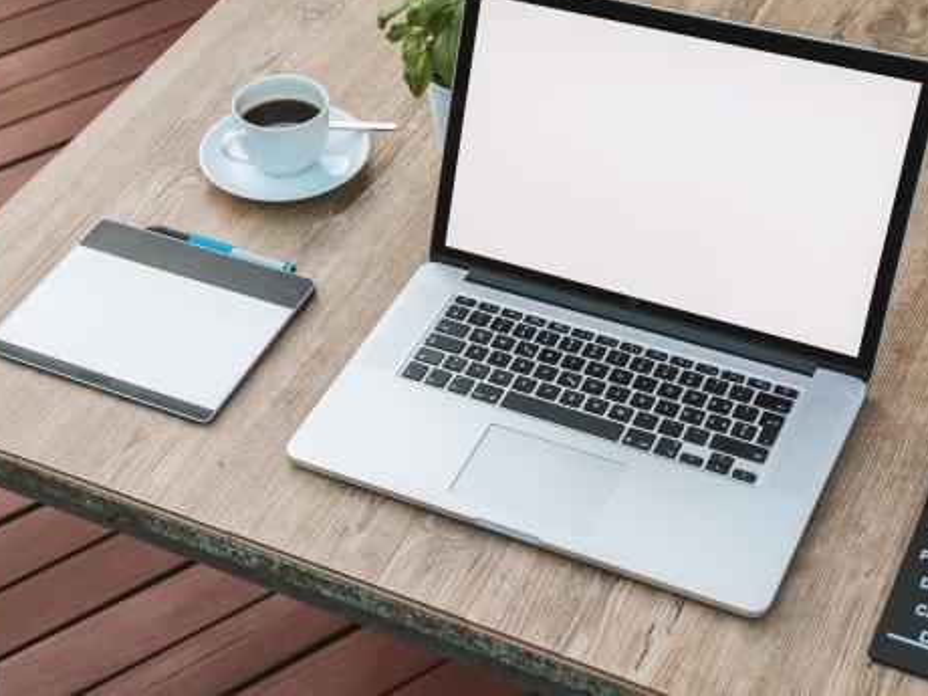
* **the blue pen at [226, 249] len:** 0.12 m
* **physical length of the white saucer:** 0.13 m
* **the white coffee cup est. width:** 0.08 m
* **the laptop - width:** 0.34 m
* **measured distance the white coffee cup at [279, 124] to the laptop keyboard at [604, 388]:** 0.39 m
